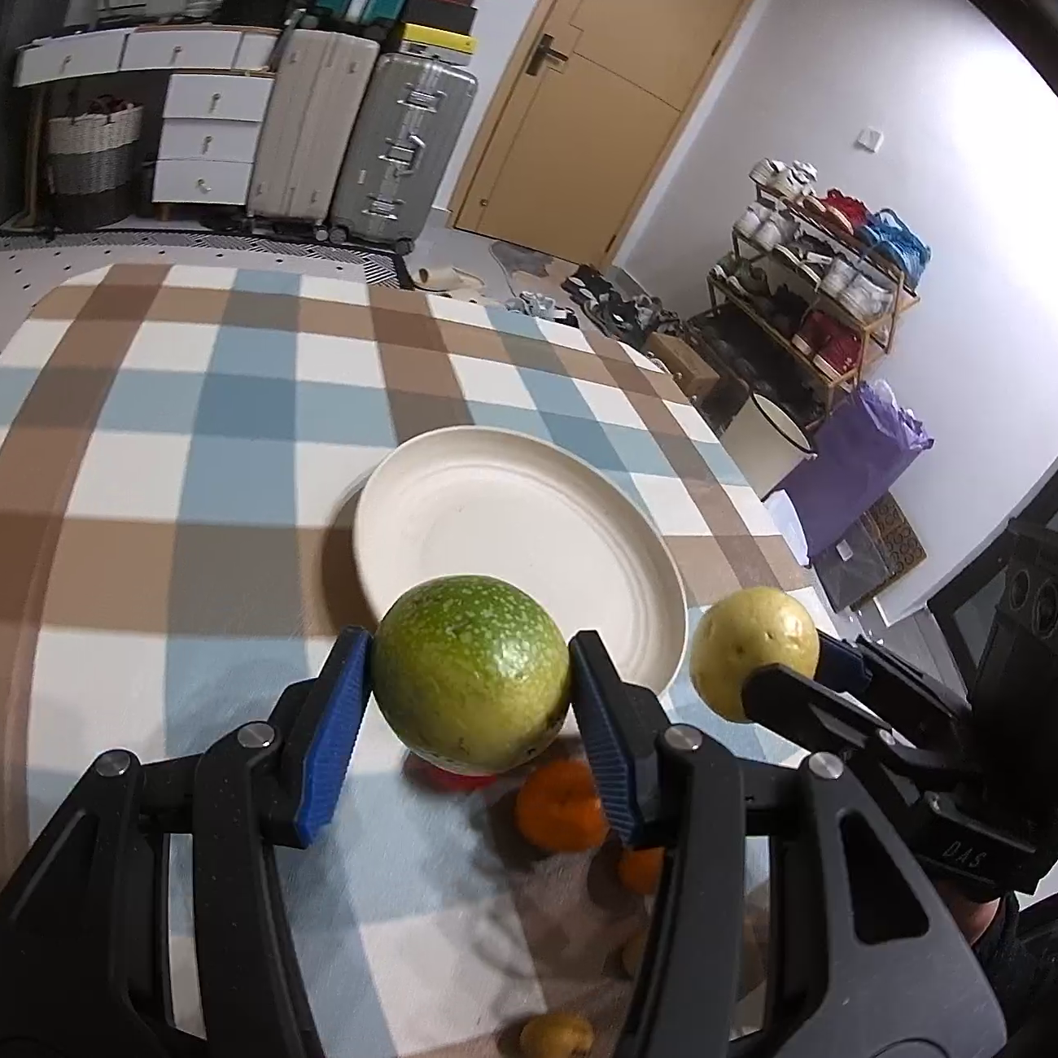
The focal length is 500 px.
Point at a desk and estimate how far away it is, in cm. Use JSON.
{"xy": [175, 456], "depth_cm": 24.9}
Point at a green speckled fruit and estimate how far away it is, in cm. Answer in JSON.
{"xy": [472, 674], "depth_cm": 10.1}
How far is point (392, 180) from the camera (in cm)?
141.2
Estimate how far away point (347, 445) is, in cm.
30.6
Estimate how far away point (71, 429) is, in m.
0.228
